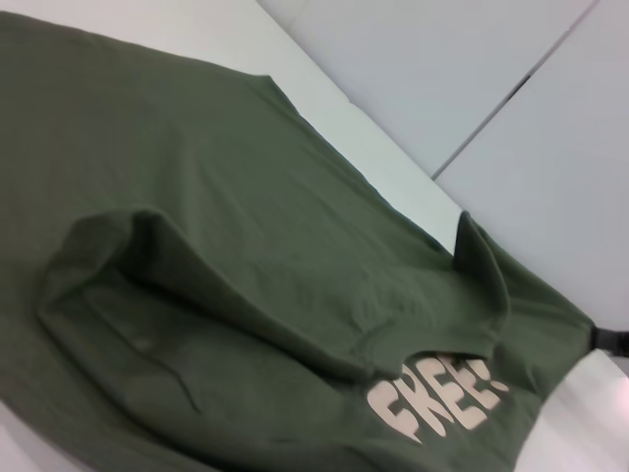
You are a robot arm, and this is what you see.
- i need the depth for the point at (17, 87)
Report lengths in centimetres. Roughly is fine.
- approx. 35 centimetres
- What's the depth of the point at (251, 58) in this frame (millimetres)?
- approx. 762 millimetres
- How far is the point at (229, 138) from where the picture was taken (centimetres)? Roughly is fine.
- approx. 51 centimetres
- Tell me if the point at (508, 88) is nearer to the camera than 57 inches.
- yes
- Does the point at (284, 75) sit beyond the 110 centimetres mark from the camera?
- no
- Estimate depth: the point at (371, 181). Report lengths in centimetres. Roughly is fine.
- approx. 70 centimetres
